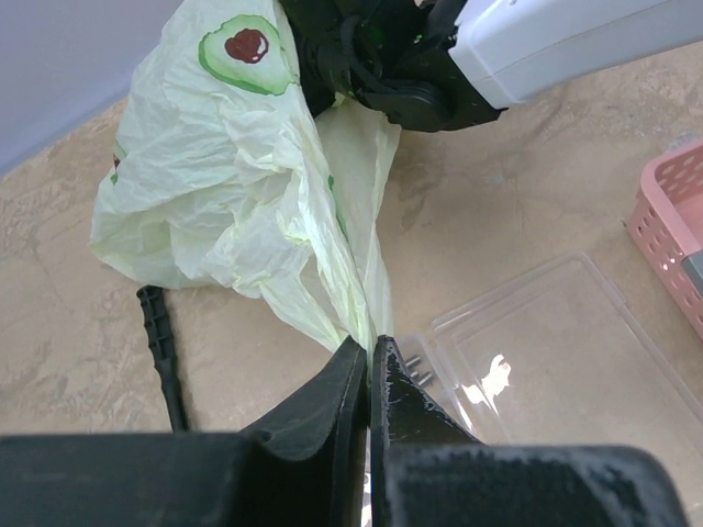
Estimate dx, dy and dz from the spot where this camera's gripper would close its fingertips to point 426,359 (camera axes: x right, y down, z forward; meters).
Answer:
(0.051, 0.047, 0.206)

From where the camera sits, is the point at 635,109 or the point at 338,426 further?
the point at 635,109

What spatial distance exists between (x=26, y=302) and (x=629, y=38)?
529 millimetres

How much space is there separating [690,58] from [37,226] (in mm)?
646

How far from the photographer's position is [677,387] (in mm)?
301

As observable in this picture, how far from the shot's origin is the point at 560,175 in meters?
0.381

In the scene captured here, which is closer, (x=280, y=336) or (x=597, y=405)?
(x=597, y=405)

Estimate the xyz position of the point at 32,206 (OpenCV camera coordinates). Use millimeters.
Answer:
(-330, -59, 522)

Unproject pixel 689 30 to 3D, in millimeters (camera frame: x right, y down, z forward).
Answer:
(130, -90, 169)

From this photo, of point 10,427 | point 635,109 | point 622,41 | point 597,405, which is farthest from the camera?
point 10,427

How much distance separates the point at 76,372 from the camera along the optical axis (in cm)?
43.2

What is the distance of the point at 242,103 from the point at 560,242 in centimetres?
25.6

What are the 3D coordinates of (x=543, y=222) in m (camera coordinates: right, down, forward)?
(0.156, -0.034, 0.370)

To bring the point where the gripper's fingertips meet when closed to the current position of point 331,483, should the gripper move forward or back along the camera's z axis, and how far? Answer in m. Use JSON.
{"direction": "back", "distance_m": 0.084}

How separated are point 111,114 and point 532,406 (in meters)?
0.523

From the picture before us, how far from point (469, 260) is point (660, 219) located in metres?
0.143

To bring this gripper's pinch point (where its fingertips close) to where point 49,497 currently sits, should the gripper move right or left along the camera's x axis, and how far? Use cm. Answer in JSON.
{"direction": "left", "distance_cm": 2.7}

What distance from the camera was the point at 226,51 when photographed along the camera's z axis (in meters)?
0.254

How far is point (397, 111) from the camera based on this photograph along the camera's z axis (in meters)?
0.268

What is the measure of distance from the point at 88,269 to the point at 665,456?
505 millimetres

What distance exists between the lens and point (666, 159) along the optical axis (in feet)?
0.907

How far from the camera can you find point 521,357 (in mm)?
337

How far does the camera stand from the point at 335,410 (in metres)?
0.089

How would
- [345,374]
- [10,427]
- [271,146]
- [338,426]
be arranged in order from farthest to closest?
[10,427], [271,146], [345,374], [338,426]

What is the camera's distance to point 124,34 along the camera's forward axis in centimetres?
54.0

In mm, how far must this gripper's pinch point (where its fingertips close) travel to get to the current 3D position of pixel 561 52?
163
